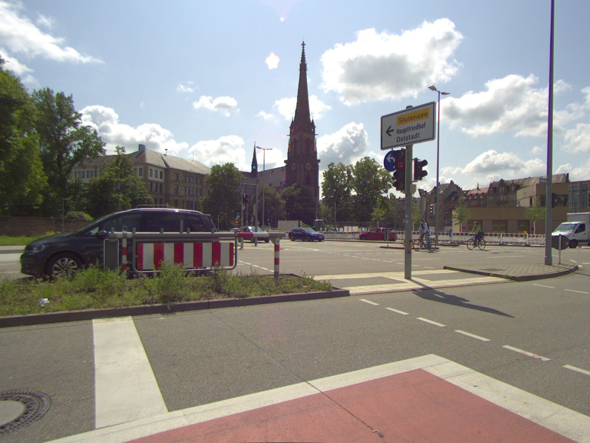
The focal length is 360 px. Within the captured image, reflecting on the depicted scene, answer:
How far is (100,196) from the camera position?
57081 millimetres

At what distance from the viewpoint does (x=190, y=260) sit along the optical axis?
25.0 feet

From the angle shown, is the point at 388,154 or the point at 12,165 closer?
the point at 388,154

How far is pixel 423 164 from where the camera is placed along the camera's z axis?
33.0ft

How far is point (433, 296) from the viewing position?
24.4ft

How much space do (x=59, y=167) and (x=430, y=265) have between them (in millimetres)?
63077

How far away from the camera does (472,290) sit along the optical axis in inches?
324

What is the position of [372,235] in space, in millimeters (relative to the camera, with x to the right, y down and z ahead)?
(8170, 1420, 38436)

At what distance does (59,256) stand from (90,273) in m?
1.54

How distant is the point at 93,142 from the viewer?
192 ft

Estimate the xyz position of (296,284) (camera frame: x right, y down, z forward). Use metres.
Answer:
(0.03, 1.26, 7.61)

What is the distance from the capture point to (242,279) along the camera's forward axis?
774 cm

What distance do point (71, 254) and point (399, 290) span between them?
23.7ft

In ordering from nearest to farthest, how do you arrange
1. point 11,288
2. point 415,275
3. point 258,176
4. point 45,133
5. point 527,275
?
point 11,288, point 415,275, point 527,275, point 258,176, point 45,133

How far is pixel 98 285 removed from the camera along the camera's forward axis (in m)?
6.26

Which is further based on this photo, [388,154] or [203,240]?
[388,154]

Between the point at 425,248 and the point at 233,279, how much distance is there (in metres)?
16.5

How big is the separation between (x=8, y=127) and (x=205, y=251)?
2028 cm

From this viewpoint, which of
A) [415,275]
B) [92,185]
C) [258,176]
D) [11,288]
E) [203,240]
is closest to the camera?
[11,288]

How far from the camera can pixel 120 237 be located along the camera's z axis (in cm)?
695

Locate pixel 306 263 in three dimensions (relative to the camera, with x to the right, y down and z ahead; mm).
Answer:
(378, 1347, 12013)

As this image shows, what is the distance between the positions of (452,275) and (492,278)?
1.01 meters

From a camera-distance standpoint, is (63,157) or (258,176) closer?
(258,176)
